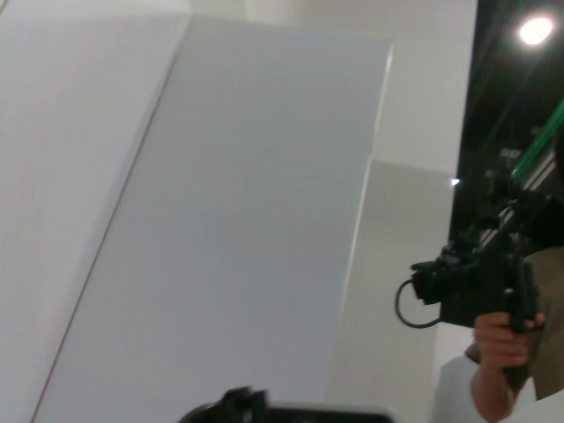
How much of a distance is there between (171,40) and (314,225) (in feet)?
1.435

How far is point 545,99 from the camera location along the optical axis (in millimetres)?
4106

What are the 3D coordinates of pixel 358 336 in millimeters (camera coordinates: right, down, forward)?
(288, 429, 1887)

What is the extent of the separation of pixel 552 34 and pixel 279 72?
10.714ft

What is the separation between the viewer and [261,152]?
943 mm

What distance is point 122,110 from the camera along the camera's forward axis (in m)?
0.859

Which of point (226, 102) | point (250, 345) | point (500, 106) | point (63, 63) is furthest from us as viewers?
point (500, 106)

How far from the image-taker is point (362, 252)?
201.5 centimetres

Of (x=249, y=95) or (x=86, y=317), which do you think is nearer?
(x=86, y=317)

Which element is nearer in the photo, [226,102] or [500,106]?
[226,102]

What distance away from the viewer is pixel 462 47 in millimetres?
2310

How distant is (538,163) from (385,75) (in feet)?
10.733

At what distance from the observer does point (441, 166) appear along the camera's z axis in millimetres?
2112

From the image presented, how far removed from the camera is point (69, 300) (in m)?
0.802

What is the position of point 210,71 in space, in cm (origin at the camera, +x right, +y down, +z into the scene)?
(-12.4, -26.8, 101.3)

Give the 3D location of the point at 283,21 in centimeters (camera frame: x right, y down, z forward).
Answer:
(2.8, -74.6, 209.1)

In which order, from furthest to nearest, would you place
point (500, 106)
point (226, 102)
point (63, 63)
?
point (500, 106) → point (226, 102) → point (63, 63)

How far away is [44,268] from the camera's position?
0.722 meters

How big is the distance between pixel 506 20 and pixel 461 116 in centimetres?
177.6

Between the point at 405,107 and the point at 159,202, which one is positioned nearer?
the point at 159,202

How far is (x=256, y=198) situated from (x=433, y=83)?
159.9 cm

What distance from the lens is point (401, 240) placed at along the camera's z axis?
6.620 ft

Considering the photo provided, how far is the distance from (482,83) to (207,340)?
371.8 cm
